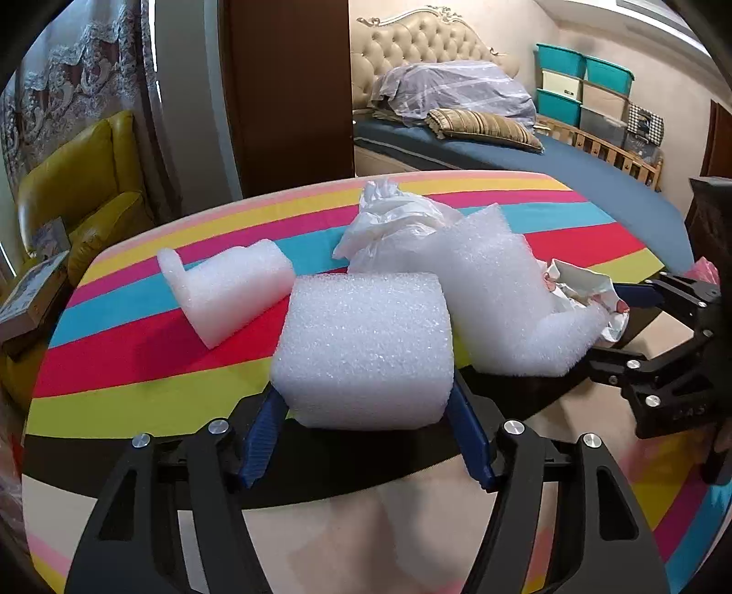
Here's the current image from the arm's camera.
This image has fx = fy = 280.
Input: How far from the camera would you say the white foam block at (366, 347) is?
Output: 0.098 m.
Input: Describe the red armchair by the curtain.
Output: The armchair by the curtain is actually a yellowish-green color with a shiny, padded look, not red.
Input: How far from the camera would you say the bigger foam slab at (499, 302) is?
Output: About 0.122 m.
Input: Checking: how far is the bed at (503, 151) from the point at (230, 433)?
Output: roughly 1.315 m
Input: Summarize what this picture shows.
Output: A black and blue gripper is at a white foam piece over a striped, multicolored surface with more white foam and crumpled white material, in a bedroom with a bed, an armchair and stacked storage bins behind.
